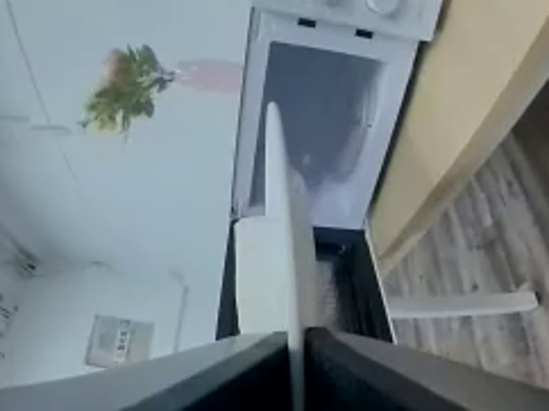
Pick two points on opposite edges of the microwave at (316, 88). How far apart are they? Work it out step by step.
Physical size ≈ 22.9 cm
Edges: (243, 78), (402, 101)
Apparent size = √((402 − 243)² + (101 − 78)²) = 161 px
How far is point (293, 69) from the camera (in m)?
0.46
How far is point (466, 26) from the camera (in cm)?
36.1
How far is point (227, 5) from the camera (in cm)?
115.7
